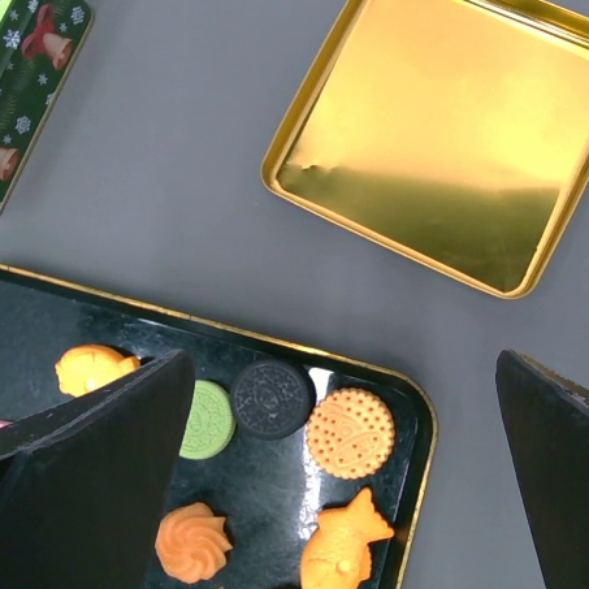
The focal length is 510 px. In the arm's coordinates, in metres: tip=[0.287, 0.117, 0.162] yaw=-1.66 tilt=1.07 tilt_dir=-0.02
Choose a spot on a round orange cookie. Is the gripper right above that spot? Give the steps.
Round orange cookie: at (351, 424)
Spot straight below the gripper: (373, 376)
Error right in the image ≈ -0.013 m
Error up in the image ≈ -0.026 m
Image right, in the arm's axes = (cos(yaw), sin(yaw)) = (cos(-1.66), sin(-1.66)) = (-0.089, -0.996)
Image up, in the arm's axes = (-sin(yaw), cos(yaw)) = (0.996, -0.089)
Move = error right × image right + error up × image up = -0.013 × (-0.089, -0.996) + (-0.026) × (0.996, -0.089) = (-0.025, 0.015) m
Goal = tip + move = (0.287, 0.117) + (-0.025, 0.015) = (0.262, 0.132) m
Length of the move = √((-0.025)² + 0.015²) = 0.029 m
Lined up (within 0.02 m)? 0.029 ≥ 0.02, so no
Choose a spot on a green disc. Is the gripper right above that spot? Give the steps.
Green disc: at (209, 425)
Spot straight below the gripper: (373, 376)
Error right in the image ≈ -0.093 m
Error up in the image ≈ -0.027 m
Image right, in the arm's axes = (cos(yaw), sin(yaw)) = (cos(-1.66), sin(-1.66)) = (-0.089, -0.996)
Image up, in the arm's axes = (-sin(yaw), cos(yaw)) = (0.996, -0.089)
Move = error right × image right + error up × image up = -0.093 × (-0.089, -0.996) + (-0.027) × (0.996, -0.089) = (-0.019, 0.095) m
Goal = tip + move = (0.287, 0.117) + (-0.019, 0.095) = (0.268, 0.212) m
Length of the move = √((-0.019)² + 0.095²) = 0.097 m
Lined up (within 0.02 m)? 0.097 ≥ 0.02, so no
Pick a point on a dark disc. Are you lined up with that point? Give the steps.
Dark disc: at (273, 395)
Spot straight below the gripper: (373, 376)
Error right in the image ≈ -0.055 m
Error up in the image ≈ -0.011 m
Image right, in the arm's axes = (cos(yaw), sin(yaw)) = (cos(-1.66), sin(-1.66)) = (-0.089, -0.996)
Image up, in the arm's axes = (-sin(yaw), cos(yaw)) = (0.996, -0.089)
Move = error right × image right + error up × image up = -0.055 × (-0.089, -0.996) + (-0.011) × (0.996, -0.089) = (-0.006, 0.056) m
Goal = tip + move = (0.287, 0.117) + (-0.006, 0.056) = (0.281, 0.173) m
Length of the move = √((-0.006)² + 0.056²) = 0.056 m
Lined up (within 0.02 m)? 0.056 ≥ 0.02, so no
